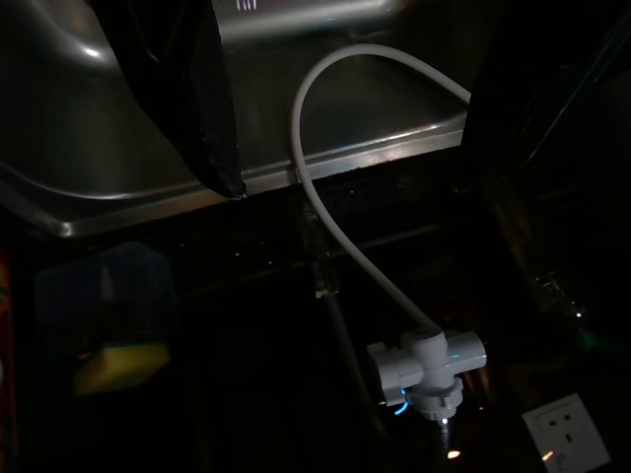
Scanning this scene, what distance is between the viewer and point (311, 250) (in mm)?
451

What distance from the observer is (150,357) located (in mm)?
425

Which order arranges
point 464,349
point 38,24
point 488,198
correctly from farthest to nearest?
1. point 488,198
2. point 38,24
3. point 464,349

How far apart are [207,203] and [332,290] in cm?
17.3

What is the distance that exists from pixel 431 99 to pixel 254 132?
21.9 centimetres

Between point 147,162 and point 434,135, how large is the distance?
33.6cm

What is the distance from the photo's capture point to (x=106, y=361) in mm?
393

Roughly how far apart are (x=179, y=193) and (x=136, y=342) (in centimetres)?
16.6

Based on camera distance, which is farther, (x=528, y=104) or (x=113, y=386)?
(x=113, y=386)

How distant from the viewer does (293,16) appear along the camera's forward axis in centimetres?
47.8

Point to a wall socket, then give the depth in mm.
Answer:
[562, 429], 489 mm

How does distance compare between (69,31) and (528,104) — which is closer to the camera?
(528,104)

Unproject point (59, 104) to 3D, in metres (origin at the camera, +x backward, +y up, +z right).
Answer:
(-0.400, 0.142, -0.264)

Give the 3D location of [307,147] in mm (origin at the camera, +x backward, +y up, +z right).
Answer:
(-458, 112, -10)

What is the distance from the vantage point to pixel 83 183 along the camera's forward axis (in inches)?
15.42

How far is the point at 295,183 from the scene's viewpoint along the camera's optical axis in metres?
0.464

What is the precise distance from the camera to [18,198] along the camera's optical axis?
34.5cm

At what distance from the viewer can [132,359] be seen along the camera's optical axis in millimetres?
409
